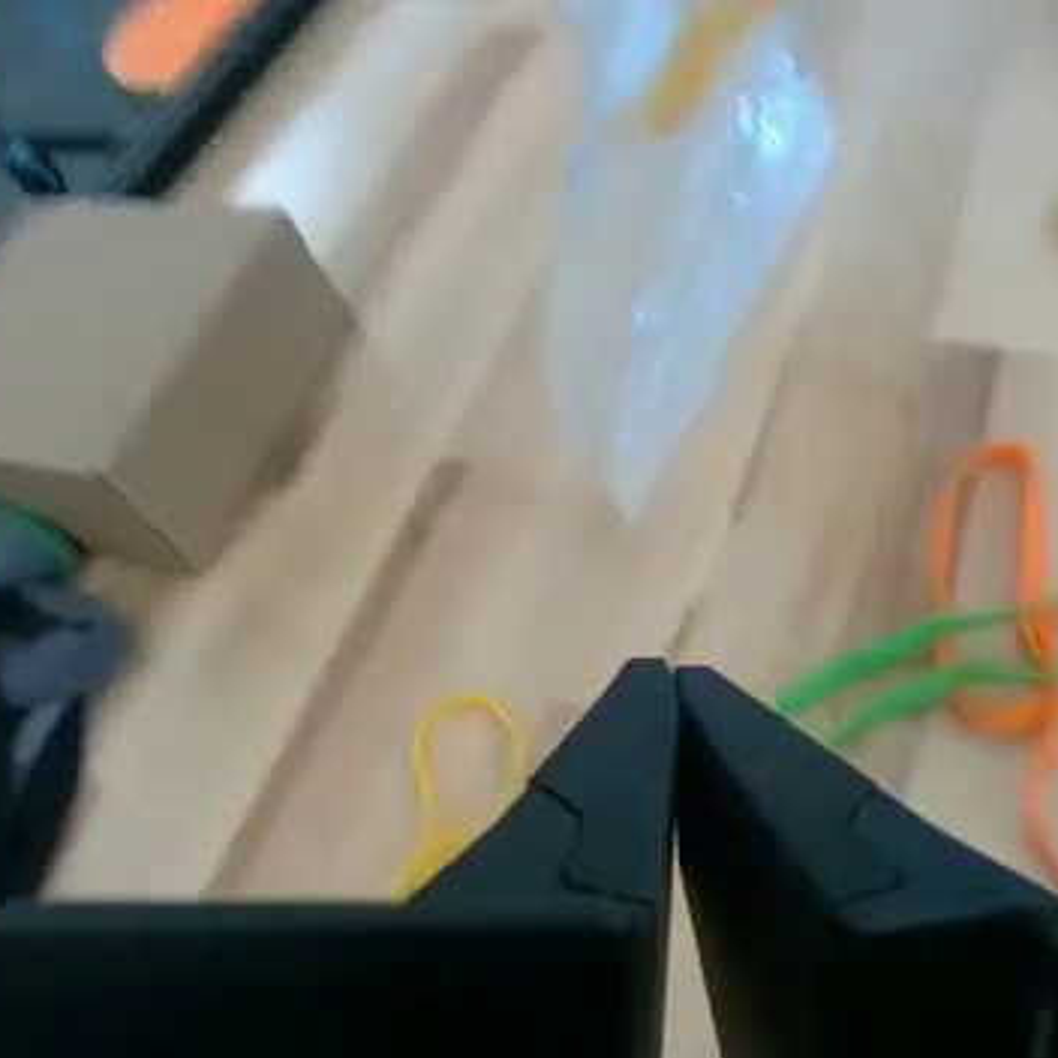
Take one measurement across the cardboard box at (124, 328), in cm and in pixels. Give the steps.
Physical size ≈ 10.7 cm
Edge pixels: (15, 503), (201, 205)
Apparent size = √((201 − 15)² + (503 − 205)²) = 351 px
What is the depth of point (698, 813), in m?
0.088
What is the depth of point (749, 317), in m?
0.298
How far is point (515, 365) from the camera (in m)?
0.309
